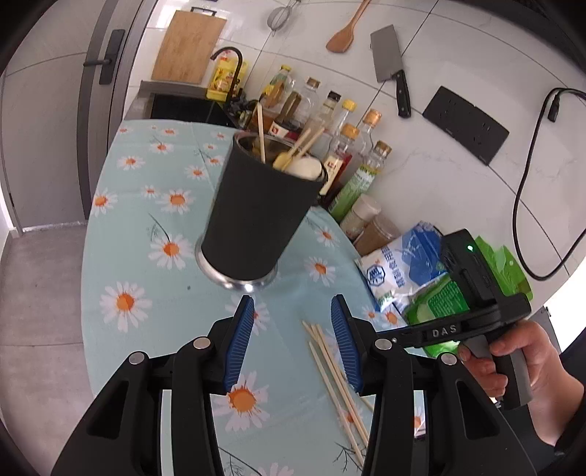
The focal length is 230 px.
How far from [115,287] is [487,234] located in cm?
56.1

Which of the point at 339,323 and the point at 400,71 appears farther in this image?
the point at 400,71

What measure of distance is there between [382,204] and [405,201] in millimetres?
58

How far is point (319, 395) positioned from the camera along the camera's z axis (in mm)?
218

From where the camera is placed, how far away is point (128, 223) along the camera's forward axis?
0.256 m

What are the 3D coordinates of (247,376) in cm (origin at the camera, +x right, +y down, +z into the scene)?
(-4.9, 13.7, 20.3)

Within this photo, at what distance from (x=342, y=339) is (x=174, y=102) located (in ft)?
3.668

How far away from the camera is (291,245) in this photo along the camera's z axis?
38.2cm

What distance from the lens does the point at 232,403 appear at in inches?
6.91

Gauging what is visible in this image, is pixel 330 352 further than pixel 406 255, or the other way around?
pixel 406 255

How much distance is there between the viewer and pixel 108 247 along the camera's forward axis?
0.712 feet

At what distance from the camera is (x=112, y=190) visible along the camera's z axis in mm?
275

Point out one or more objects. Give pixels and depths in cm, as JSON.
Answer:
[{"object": "white spoon", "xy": [304, 167], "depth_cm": 23.7}, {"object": "black utensil holder", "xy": [256, 212], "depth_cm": 20.7}, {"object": "sink", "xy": [183, 106], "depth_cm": 80.9}, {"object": "daisy tablecloth", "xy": [147, 227], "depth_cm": 26.9}]

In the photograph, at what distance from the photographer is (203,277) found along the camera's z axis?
264 millimetres

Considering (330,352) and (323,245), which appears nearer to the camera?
(330,352)

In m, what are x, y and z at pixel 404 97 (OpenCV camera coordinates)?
(0.235, -0.313, 0.365)

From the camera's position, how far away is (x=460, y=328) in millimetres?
137

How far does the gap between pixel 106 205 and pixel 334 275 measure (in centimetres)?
39.2
